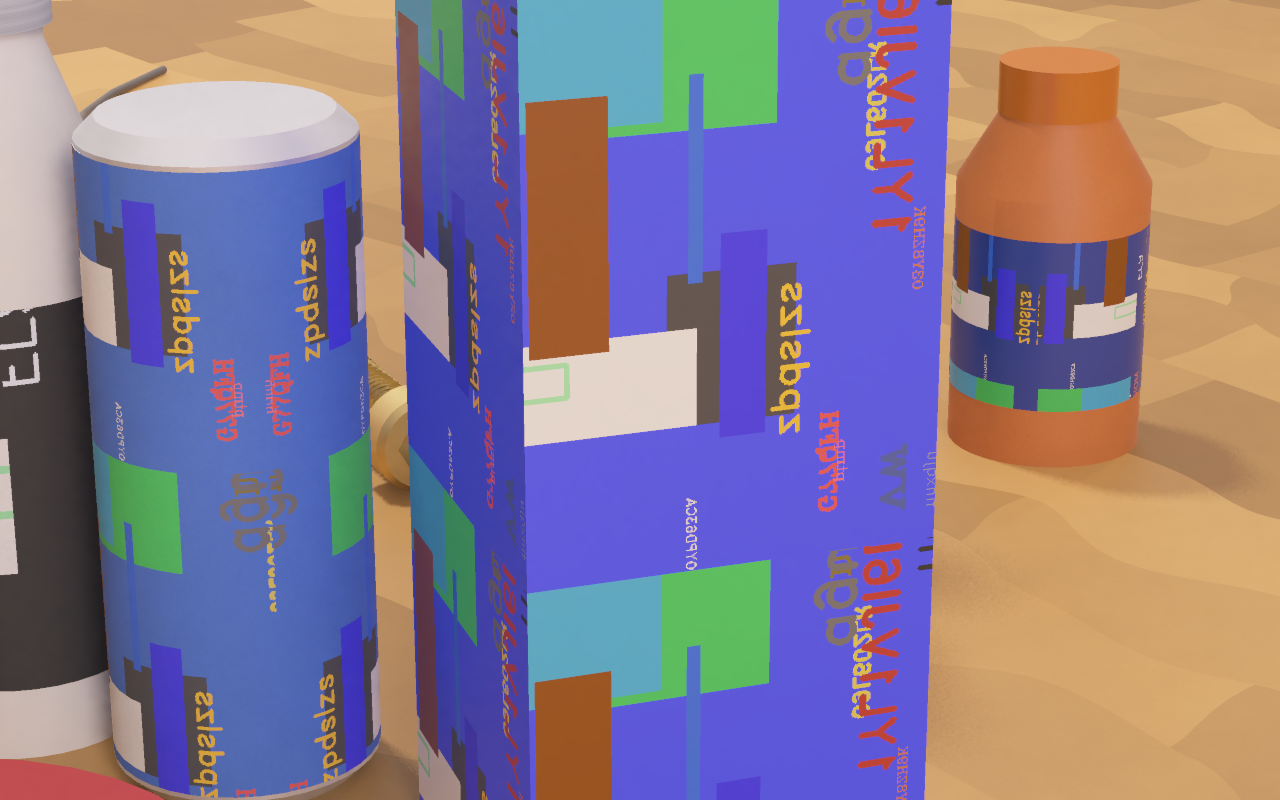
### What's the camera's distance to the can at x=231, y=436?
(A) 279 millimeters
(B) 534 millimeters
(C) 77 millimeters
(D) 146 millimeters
B

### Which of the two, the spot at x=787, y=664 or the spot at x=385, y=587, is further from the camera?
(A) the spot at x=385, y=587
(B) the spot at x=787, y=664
A

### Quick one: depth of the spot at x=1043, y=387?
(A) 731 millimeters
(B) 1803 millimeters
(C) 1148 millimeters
A

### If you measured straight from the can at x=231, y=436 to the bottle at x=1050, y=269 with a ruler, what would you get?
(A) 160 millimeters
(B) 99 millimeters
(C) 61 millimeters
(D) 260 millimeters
D

